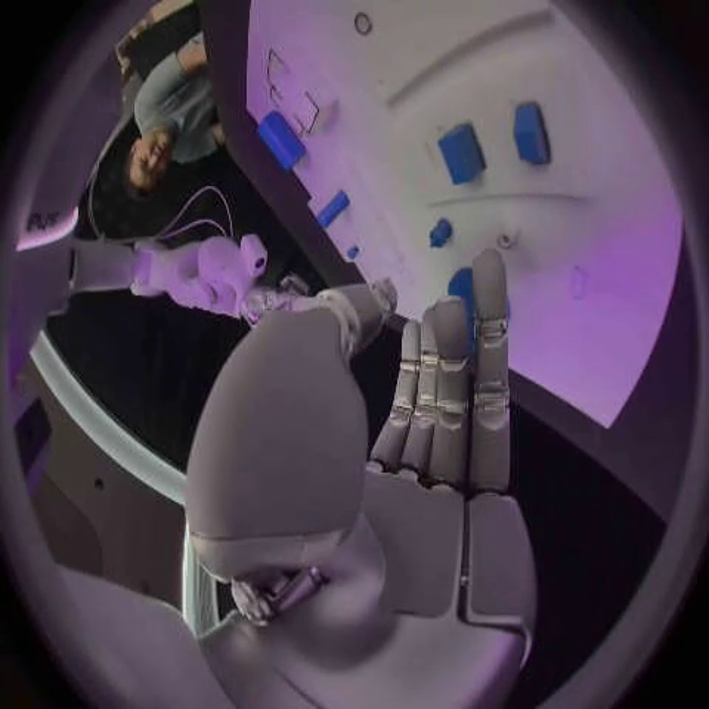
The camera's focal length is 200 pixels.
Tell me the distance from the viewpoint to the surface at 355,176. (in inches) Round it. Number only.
7
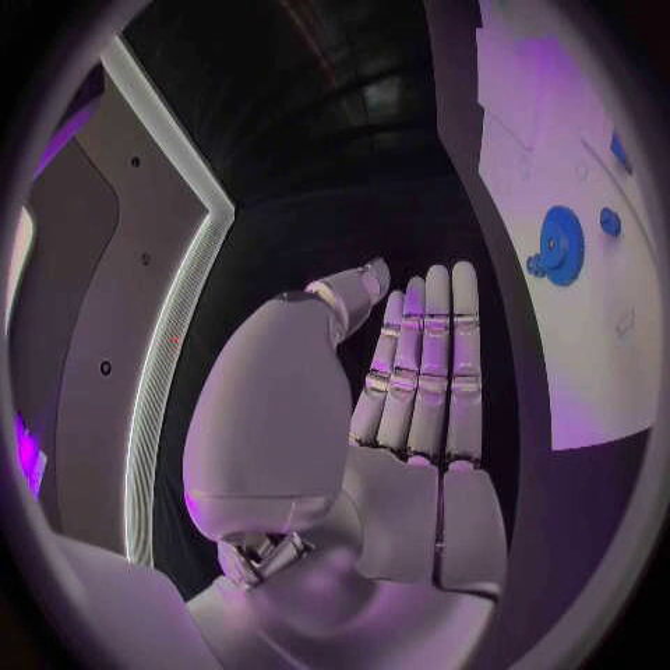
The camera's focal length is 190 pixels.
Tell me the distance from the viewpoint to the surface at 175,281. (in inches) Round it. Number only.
43
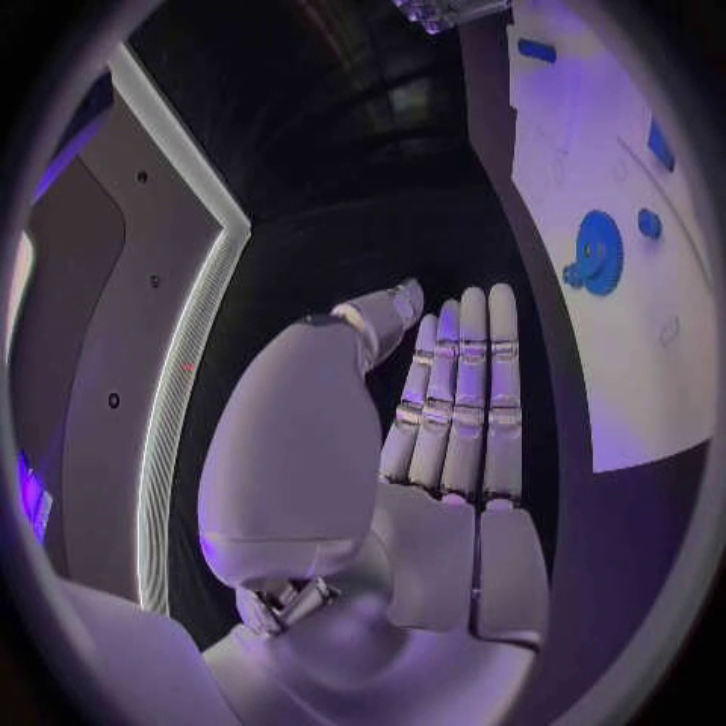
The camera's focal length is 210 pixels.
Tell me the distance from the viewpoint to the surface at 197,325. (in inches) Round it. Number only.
44
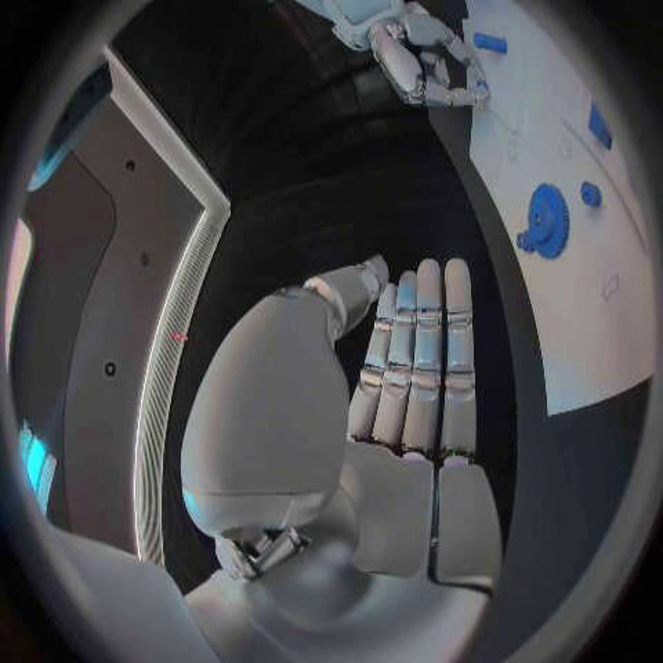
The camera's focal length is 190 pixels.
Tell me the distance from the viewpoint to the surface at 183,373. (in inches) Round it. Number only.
43
